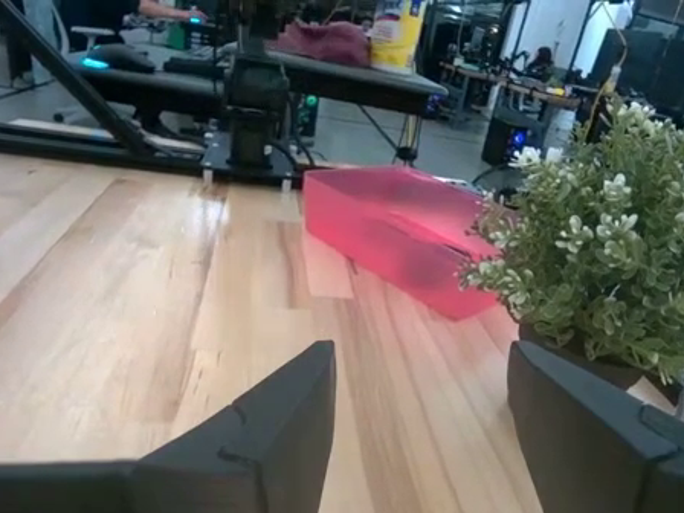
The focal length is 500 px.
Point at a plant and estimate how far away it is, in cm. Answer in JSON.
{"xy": [648, 266], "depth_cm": 23.2}
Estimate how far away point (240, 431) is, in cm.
6.5
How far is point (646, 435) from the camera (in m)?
0.065
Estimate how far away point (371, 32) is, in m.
1.082
